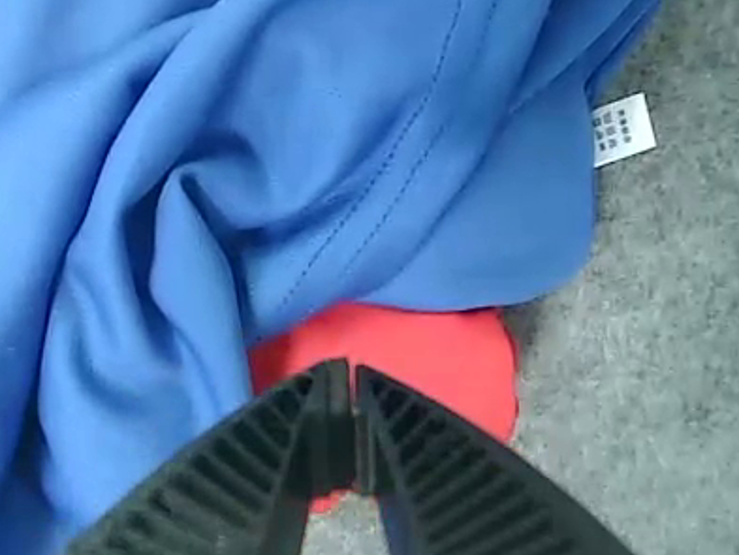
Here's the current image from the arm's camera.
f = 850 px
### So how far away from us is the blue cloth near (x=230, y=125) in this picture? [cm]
About 18.0 centimeters.

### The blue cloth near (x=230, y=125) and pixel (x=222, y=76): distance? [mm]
About 12 millimeters.

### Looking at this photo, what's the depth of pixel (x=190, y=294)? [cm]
About 17.8 centimeters.

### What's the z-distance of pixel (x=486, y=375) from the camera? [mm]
About 196 millimeters.

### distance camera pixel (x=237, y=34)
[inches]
About 6.6 inches.

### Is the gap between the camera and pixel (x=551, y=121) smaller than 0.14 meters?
No.

